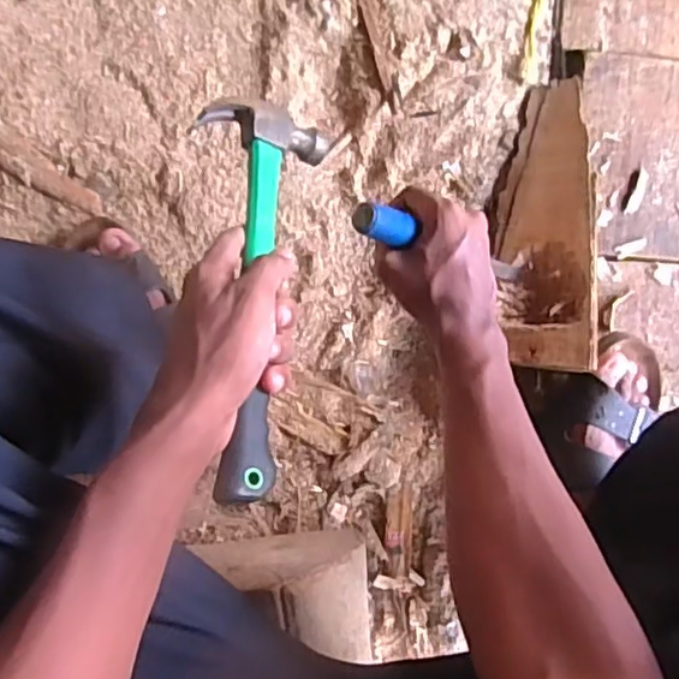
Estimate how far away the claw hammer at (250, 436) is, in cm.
43.1
